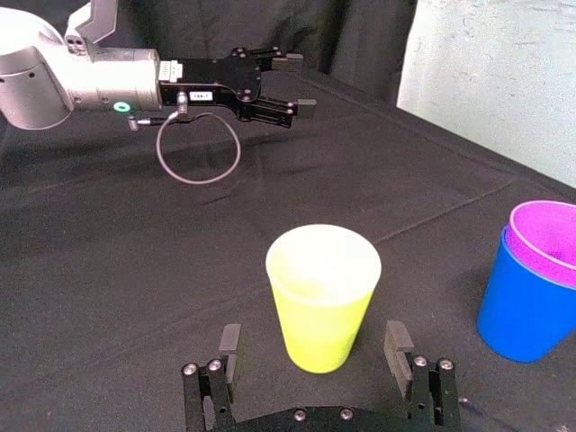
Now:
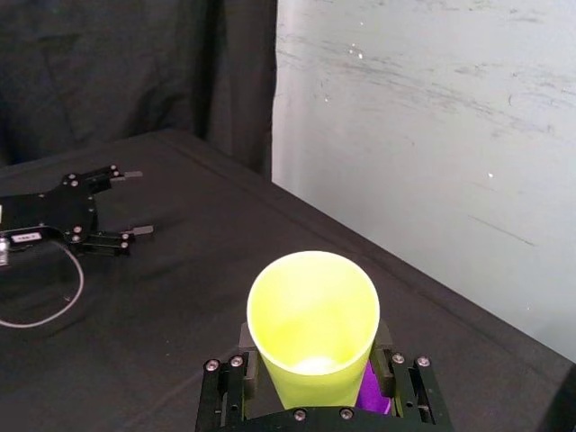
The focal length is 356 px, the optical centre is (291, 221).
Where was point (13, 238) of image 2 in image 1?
[190, 94]
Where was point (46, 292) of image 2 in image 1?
[197, 173]
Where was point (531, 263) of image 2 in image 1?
out of view
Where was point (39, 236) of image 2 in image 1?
[211, 96]
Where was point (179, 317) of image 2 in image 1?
[324, 205]
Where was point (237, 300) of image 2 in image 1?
[384, 199]
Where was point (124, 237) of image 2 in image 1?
[289, 105]
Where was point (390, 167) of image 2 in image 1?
[538, 112]
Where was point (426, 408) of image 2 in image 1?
on the gripper
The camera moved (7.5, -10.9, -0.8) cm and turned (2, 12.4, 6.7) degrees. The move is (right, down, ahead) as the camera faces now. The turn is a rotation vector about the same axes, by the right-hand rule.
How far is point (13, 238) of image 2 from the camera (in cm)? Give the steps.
In image 1: (190, 94)
Lens distortion: small
Without the rotation = (190, 94) rotated by (-2, -12.4, -6.7) degrees = (86, 115)
Disparity in y = 115 − 238 = -123 px
Pixels from centre = 115 − 221 = -106 px
Depth = (focal length × move down − pixels from centre × move ahead) ÷ disparity = (356 × (-10.9) − (-106) × (-0.8)) ÷ (-123) = (-3880.4 − 84.8) ÷ (-123) = -3965.2 ÷ (-123) = 32.2 cm
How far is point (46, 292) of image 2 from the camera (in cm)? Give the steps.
In image 1: (197, 173)
Lens distortion: small
Without the rotation = (197, 173) rotated by (-2, -12.4, -6.7) degrees = (104, 199)
Disparity in y = 199 − 292 = -93 px
Pixels from centre = 199 − 221 = -22 px
Depth = (focal length × move down − pixels from centre × move ahead) ÷ disparity = (356 × (-10.9) − (-22) × (-0.8)) ÷ (-93) = (-3880.4 − 17.6) ÷ (-93) = -3898 ÷ (-93) = 41.9 cm
